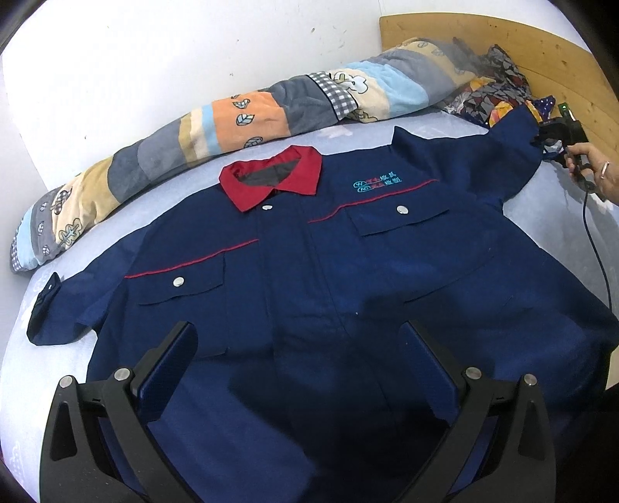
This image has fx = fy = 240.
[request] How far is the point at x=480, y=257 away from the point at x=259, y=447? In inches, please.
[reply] 10.3 in.
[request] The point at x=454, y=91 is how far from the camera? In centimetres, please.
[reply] 47.9 cm.
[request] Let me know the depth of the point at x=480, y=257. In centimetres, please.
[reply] 19.0 cm.
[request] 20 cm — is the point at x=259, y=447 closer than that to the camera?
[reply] Yes.
